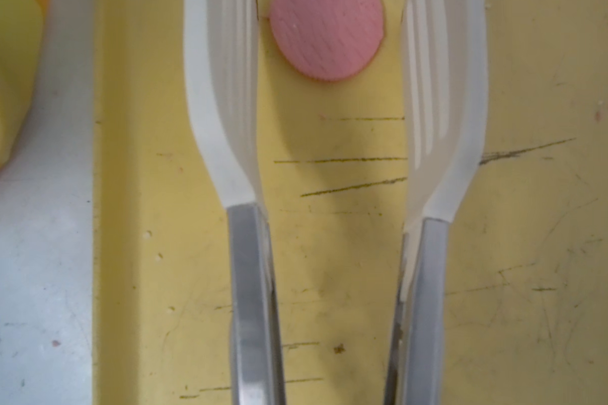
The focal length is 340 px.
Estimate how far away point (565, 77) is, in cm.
14.0
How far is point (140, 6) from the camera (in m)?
0.12
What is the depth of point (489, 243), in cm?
13.8
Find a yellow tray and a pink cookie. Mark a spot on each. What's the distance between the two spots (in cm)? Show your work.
Yellow tray: pixel (564, 249), depth ≈ 14.1 cm
Pink cookie: pixel (326, 4), depth ≈ 12.8 cm
Gap across the image ≈ 13.2 cm
Depth gap = 14.1 - 12.8 = 1.3 cm
Total distance = sqrt(gap across the image^2 + depth gap^2) = sqrt(13.2^2 + 1.3^2) = 13.3 cm
